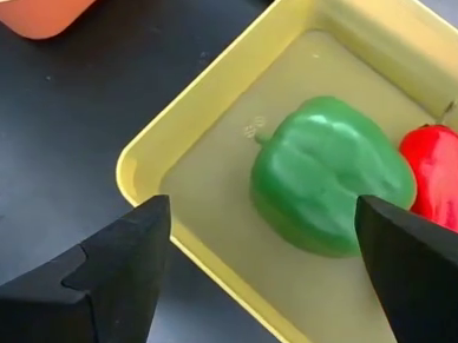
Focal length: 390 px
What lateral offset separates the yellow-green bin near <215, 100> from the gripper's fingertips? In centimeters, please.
2.4 left
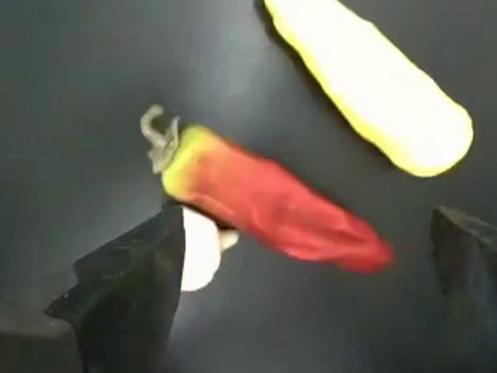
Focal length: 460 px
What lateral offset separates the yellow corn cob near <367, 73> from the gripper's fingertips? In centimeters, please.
3.4 right
